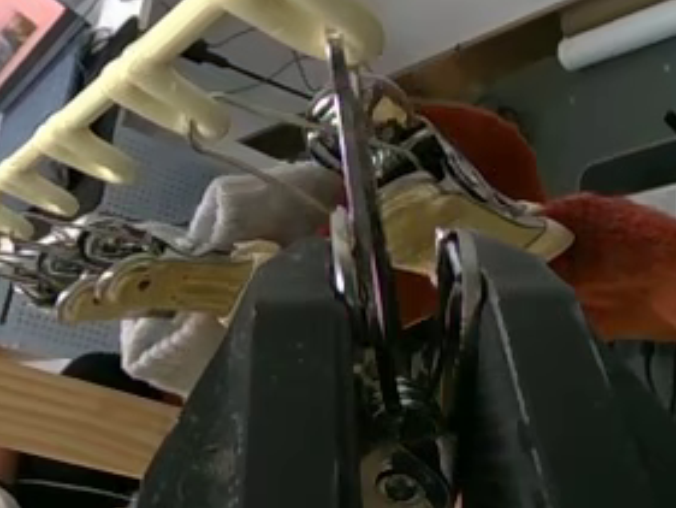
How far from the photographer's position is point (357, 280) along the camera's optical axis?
0.09 meters

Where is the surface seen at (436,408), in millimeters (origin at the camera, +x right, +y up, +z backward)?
(9, -14, -91)

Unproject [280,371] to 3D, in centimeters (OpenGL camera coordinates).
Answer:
(-0.4, -0.9, -7.3)

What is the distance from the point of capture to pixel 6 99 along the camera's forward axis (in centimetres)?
143.6

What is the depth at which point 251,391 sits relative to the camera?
71 mm

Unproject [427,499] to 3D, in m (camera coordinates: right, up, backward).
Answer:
(0.008, -0.023, -0.091)

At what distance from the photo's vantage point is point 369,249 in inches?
3.84

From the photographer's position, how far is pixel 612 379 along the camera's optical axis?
0.07 metres

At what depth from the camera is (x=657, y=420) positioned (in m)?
0.07

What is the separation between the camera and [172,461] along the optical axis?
0.237 feet

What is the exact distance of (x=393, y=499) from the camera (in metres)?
0.09

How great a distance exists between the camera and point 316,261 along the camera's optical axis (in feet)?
0.29
